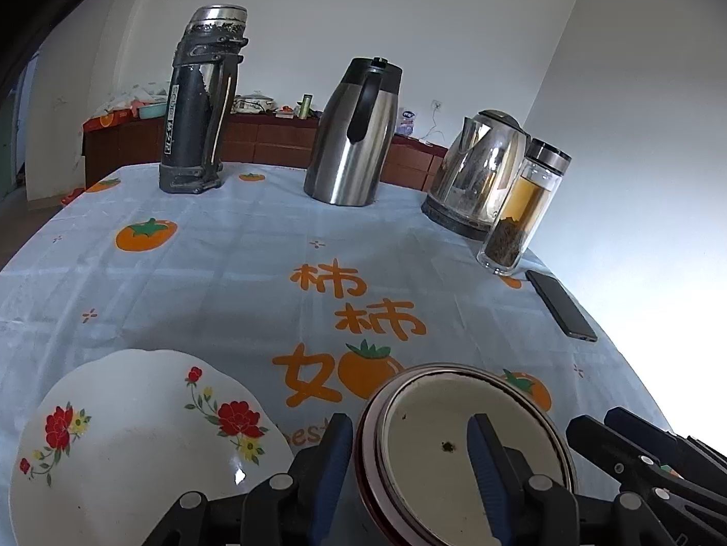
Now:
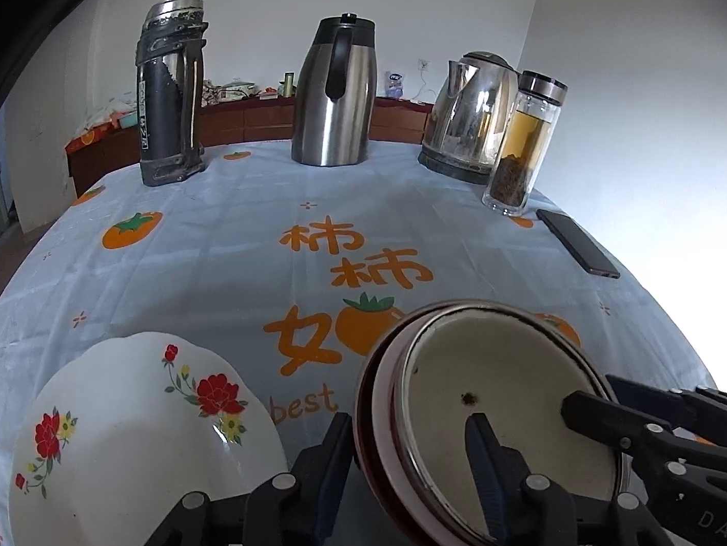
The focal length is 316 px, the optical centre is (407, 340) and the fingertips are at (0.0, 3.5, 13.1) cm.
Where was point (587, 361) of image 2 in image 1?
[551, 427]
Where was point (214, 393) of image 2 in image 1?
[235, 417]
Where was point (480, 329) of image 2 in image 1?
[457, 390]
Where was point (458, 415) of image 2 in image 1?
[437, 461]
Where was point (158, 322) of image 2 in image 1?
[172, 338]
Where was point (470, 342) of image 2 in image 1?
[449, 400]
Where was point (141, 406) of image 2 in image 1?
[158, 416]
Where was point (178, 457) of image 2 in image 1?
[189, 467]
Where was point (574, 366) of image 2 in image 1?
[540, 430]
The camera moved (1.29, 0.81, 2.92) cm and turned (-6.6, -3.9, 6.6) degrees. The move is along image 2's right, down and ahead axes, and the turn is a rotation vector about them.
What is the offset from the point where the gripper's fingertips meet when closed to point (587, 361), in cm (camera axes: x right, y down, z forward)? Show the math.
In image 1: (551, 427)
Lens distortion: noticeable, but triangulation still works here
Without the rotation = (551, 427) rotated by (6.6, 3.9, -6.6) degrees = (581, 373)
Shift in y = 373 − 361 = 12 px
Pixels from centre = 373 − 340 = 33 px
Depth = (focal length × move down − pixels from centre × move ahead) ÷ shift = (316 × 0.81 − 33 × 2.92) ÷ 12 = (255.96 − 96.36) ÷ 12 = 159.6 ÷ 12 = 13.3 cm
Right of the camera ≈ 8.5 cm
Down from the camera ≈ 1.0 cm
Offset = (right, down, depth) − fingertips = (8.5, 1.0, 13.3) − (0.0, 3.5, 13.1) = (8.5, -2.5, 0.2) cm
Between the fingers? no
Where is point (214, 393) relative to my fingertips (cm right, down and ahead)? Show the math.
In image 1: (235, 417)
Lens distortion: too large to triangulate
Estimated depth ≈ 12.1 cm
Right of the camera ≈ -8.6 cm
Down from the camera ≈ 2.4 cm
Offset = (right, down, depth) − fingertips = (-8.6, 2.4, 12.1) − (0.0, 3.5, 13.1) = (-8.6, -1.1, -1.0) cm
Between the fingers? no
